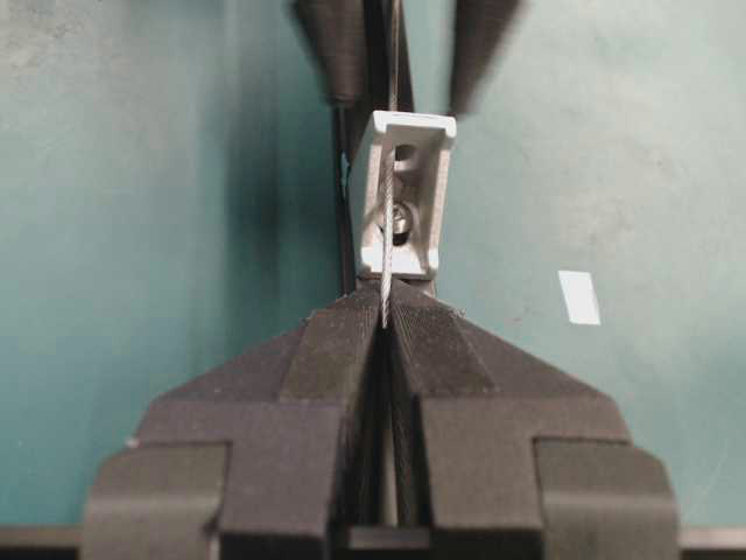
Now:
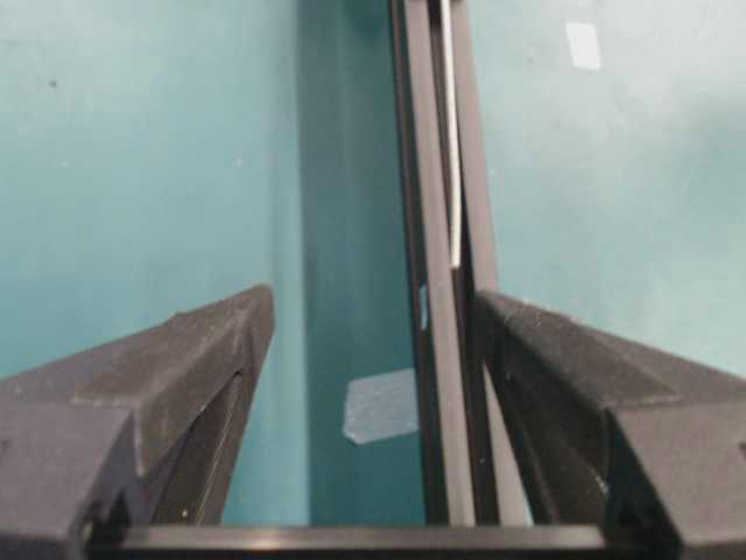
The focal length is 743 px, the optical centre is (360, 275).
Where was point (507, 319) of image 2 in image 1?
on the gripper
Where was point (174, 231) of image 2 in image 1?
out of view
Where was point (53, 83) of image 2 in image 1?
out of view
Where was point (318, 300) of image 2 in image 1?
out of view
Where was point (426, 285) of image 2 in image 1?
out of view
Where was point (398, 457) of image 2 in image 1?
out of view
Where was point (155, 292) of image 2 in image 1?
out of view
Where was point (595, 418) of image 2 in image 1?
on the gripper
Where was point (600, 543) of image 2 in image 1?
on the gripper
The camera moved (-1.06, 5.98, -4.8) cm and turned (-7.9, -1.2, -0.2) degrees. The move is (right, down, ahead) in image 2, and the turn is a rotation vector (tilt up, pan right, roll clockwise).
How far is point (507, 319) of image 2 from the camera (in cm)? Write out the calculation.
Match in image 1: it moves with the camera, so can't triangulate
Depth by eye ≈ 13.9 cm
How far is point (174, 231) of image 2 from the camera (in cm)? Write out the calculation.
Match in image 1: out of view, so can't triangulate
Depth by eye ≈ 21.7 cm
